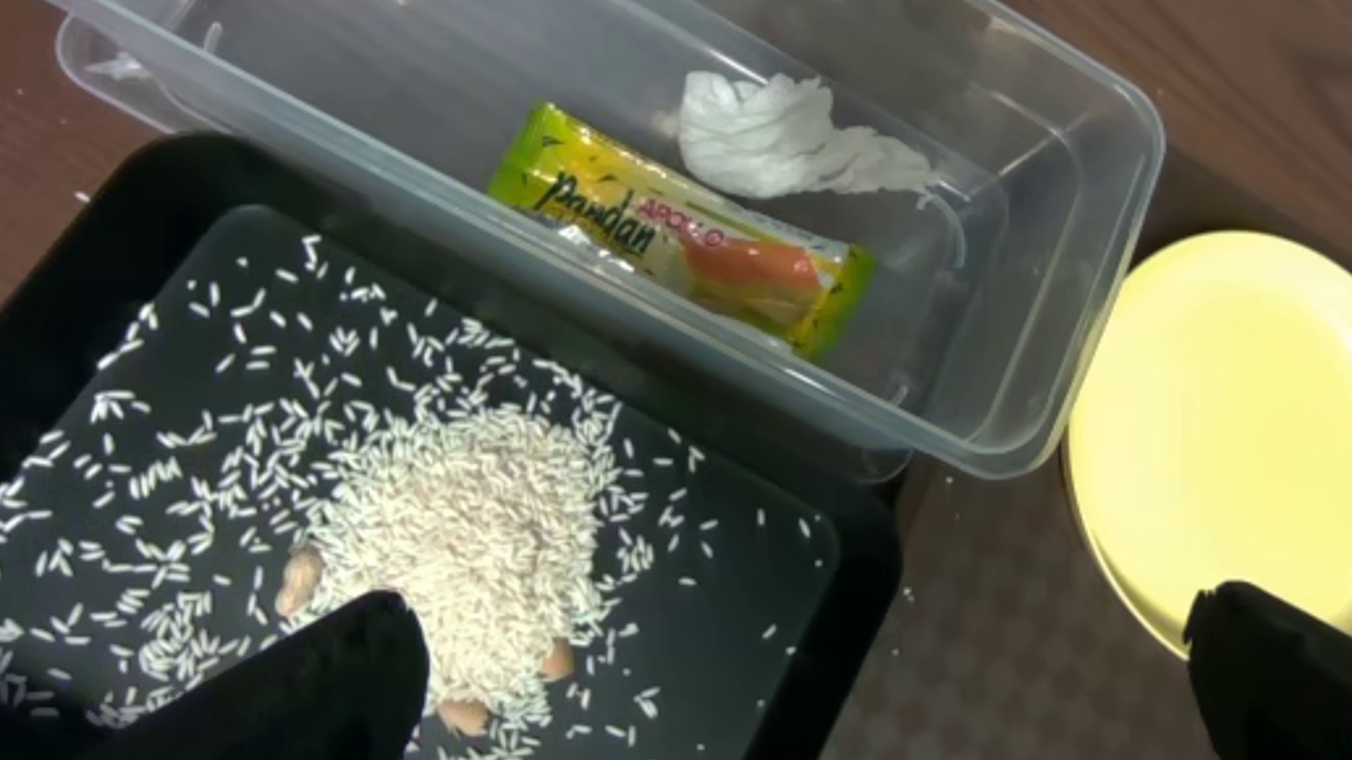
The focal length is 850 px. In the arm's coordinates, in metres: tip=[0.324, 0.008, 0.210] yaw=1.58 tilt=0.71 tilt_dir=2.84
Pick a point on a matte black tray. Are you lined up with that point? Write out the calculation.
Matte black tray: at (197, 221)
Where the gripper would land if lowered vertically: (638, 550)
Offset right in the picture ≈ -0.152 m
Offset up in the picture ≈ 0.106 m
Picture right, in the arm's axes = (cos(yaw), sin(yaw)) = (cos(1.58), sin(1.58)) = (-0.009, 1.000)
Picture up, in the arm's axes = (-sin(yaw), cos(yaw)) = (-1.000, -0.009)
Move = offset right × picture right + offset up × picture up = -0.152 × (-0.009, 1.000) + 0.106 × (-1.000, -0.009) = (-0.105, -0.153) m
New position = tip + move = (0.324, 0.008) + (-0.105, -0.153) = (0.219, -0.145) m
Distance to move = √((-0.105)² + (-0.153)²) = 0.186 m
Lined up (within 0.02 m)? 0.186 ≥ 0.02, so no
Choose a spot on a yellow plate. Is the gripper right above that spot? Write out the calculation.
Yellow plate: at (1256, 433)
Where the gripper would land if lowered vertically: (638, 550)
Offset right in the picture ≈ 0.259 m
Offset up in the picture ≈ 0.050 m
Picture right, in the arm's axes = (cos(yaw), sin(yaw)) = (cos(1.58), sin(1.58)) = (-0.009, 1.000)
Picture up, in the arm's axes = (-sin(yaw), cos(yaw)) = (-1.000, -0.009)
Move = offset right × picture right + offset up × picture up = 0.259 × (-0.009, 1.000) + 0.050 × (-1.000, -0.009) = (-0.052, 0.259) m
New position = tip + move = (0.324, 0.008) + (-0.052, 0.259) = (0.272, 0.267) m
Distance to move = √((-0.052)² + 0.259²) = 0.264 m
Lined up (within 0.02 m)? 0.264 ≥ 0.02, so no
